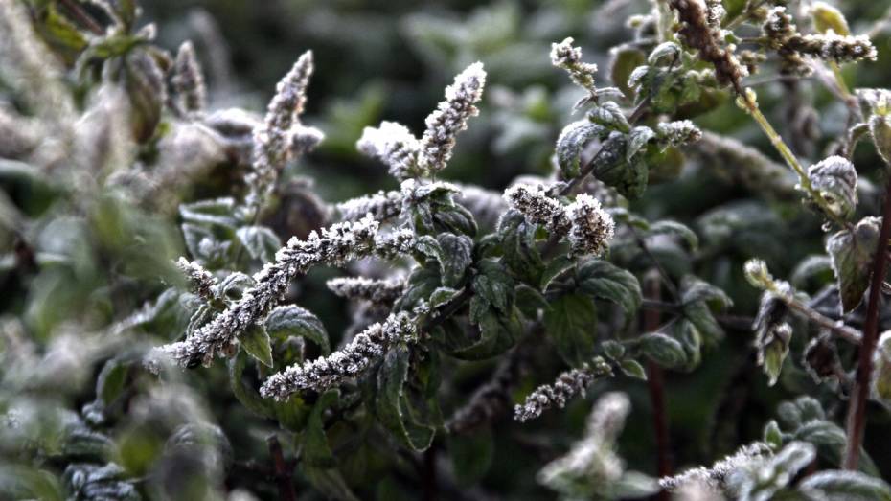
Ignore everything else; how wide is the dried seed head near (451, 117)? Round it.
1cm wide.
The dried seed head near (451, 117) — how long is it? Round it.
close to 3cm
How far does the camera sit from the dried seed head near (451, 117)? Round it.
The depth is 37cm.
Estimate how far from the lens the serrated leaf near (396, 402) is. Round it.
It's roughly 37cm from the lens.
